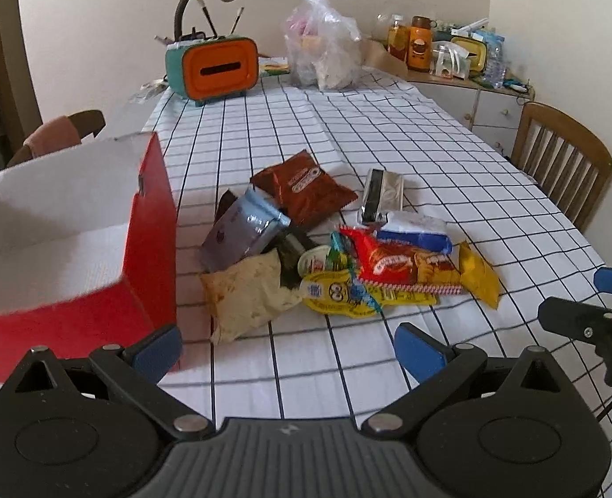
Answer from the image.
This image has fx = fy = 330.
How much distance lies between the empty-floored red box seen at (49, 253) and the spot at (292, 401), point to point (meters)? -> 0.32 m
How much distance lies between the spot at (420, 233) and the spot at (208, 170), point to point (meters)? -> 0.31 m
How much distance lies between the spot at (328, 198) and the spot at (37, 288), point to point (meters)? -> 0.34 m
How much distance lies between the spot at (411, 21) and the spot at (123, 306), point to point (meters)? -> 1.13 m
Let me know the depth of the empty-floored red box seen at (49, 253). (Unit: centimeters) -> 31 cm
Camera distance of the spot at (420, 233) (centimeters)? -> 26 cm
